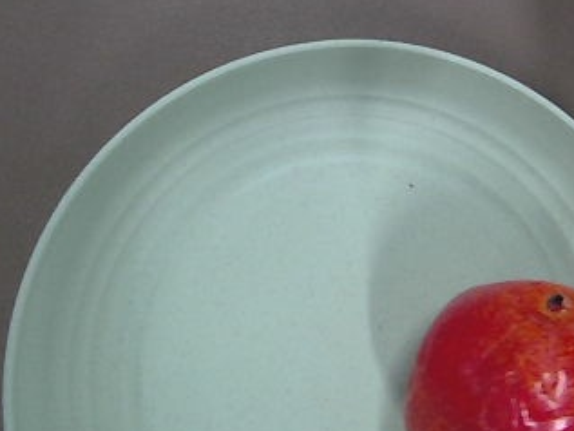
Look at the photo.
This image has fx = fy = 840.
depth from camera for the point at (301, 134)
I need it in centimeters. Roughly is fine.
30
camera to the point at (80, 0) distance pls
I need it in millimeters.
298
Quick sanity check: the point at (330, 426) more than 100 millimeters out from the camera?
yep
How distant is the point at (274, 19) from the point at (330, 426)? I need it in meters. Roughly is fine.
0.15
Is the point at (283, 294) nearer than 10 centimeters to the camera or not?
nope
